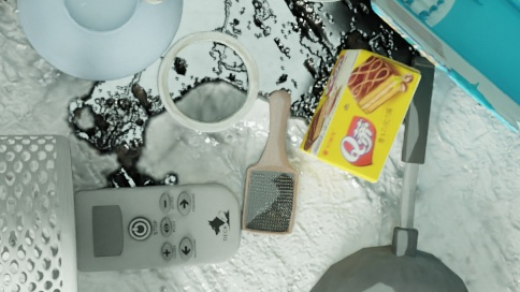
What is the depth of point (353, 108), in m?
0.857
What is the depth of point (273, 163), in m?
0.907
